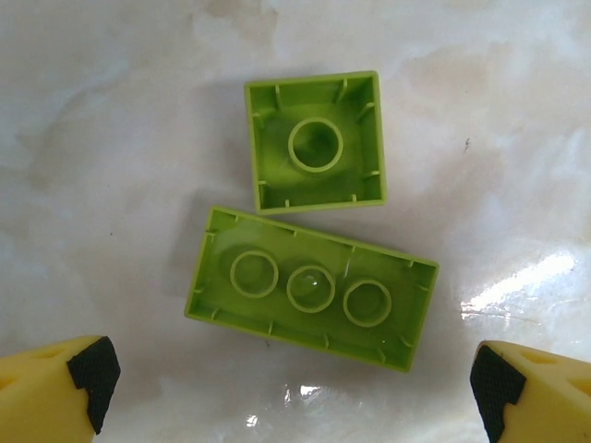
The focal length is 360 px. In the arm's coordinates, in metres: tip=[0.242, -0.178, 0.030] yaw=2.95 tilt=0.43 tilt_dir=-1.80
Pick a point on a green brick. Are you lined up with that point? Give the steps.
Green brick: pixel (283, 281)
Spot straight below the gripper: (292, 349)
Gap right in the image ~ -0.002 m
Gap up in the image ~ 0.018 m
Image right, in the arm's axes = (cos(yaw), sin(yaw)) = (cos(2.95), sin(2.95)) = (-0.982, 0.190)
Image up, in the arm's axes = (-sin(yaw), cos(yaw)) = (-0.190, -0.982)
Move = gap right * image right + gap up * image up = -0.002 * (-0.982, 0.190) + 0.018 * (-0.190, -0.982) = (-0.001, -0.018) m
Goal = tip + move = (0.242, -0.178) + (-0.001, -0.018) = (0.241, -0.196) m
Length of the move = sqrt((-0.001)**2 + (-0.018)**2) = 0.018 m
Lined up (within 0.02 m)? 0.018 < 0.02, so yes
